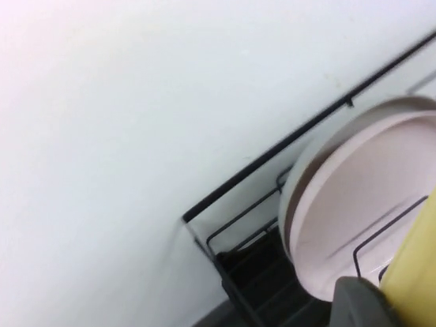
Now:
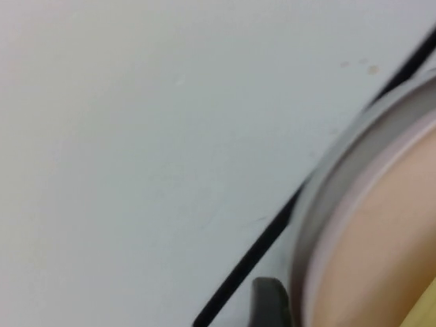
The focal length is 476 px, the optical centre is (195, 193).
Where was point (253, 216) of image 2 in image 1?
[243, 156]
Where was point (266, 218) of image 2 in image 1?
[249, 160]
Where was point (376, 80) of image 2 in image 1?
[345, 87]
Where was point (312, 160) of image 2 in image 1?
[291, 128]
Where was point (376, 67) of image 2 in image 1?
[348, 78]
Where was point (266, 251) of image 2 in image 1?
[239, 184]
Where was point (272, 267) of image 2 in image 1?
[238, 197]
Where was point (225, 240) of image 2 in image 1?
[220, 168]
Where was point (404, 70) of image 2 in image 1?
[361, 85]
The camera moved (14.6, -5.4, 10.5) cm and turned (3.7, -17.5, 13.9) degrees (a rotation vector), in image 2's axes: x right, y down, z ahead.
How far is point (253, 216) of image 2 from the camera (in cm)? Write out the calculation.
Same point in image 1: (243, 156)
Lens distortion: small
Without the rotation = (243, 156) rotated by (-3.7, 17.5, -13.9) degrees = (390, 155)
Disparity in x = 390 - 253 = 137 px
Pixels from centre = 390 - 195 = 195 px
Depth = (focal length * move right - pixels from centre * move ahead) / disparity = (476 * 14.6 - 195 * 10.5) / 137 = (6949.6 - 2047.5) / 137 = 4902.1 / 137 = 35.8 cm
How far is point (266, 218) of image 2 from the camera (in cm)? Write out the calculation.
Same point in image 1: (249, 160)
Lens distortion: small
Without the rotation = (249, 160) rotated by (-3.7, 17.5, -13.9) degrees = (398, 158)
Disparity in x = 398 - 266 = 132 px
Pixels from centre = 398 - 195 = 203 px
Depth = (focal length * move right - pixels from centre * move ahead) / disparity = (476 * 14.6 - 203 * 10.5) / 132 = (6949.6 - 2131.5) / 132 = 4818.1 / 132 = 36.5 cm
